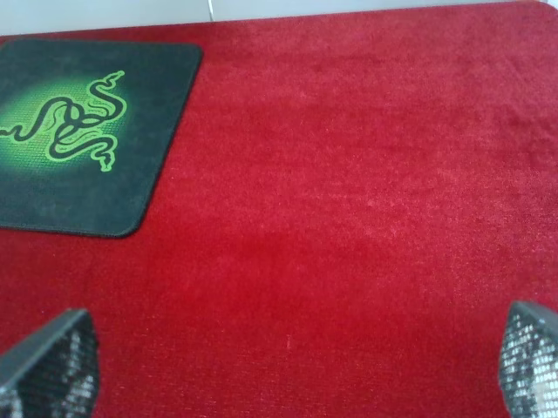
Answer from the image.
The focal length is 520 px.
Operator: Can you tell me which is farther away, pixel (47, 384) or pixel (323, 332)?
Robot: pixel (323, 332)
Operator: What's the depth to pixel (183, 326)? Answer in m. No need to be exact.
Robot: 0.39
Operator: Roughly how far is pixel (526, 406) from pixel (187, 29) in the actual scene? Answer in m. No need to be exact.
Robot: 0.63
Operator: Compute the depth of pixel (526, 406) in camera coordinates. Answer in m. No need to be exact.
Robot: 0.11
Operator: Let me know the depth of pixel (109, 162). Answer in m. No need to be exact.
Robot: 0.51
Operator: Can you tell me which is farther away, pixel (187, 29) or pixel (451, 378)?
Robot: pixel (187, 29)
Operator: For the log: distance between pixel (451, 378) and pixel (109, 162)? Answer in m. No need to be exact.
Robot: 0.35
